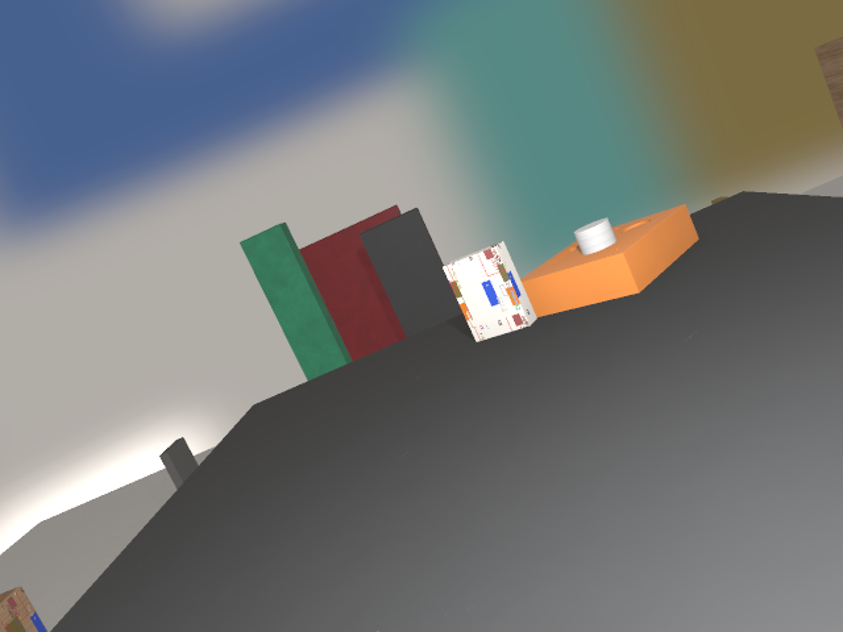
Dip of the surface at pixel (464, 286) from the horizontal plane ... 90°
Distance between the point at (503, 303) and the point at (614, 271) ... 17.0 centimeters
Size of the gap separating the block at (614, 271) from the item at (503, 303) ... 0.7 centimeters
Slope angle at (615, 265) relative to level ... 90°
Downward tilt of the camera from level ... 9°
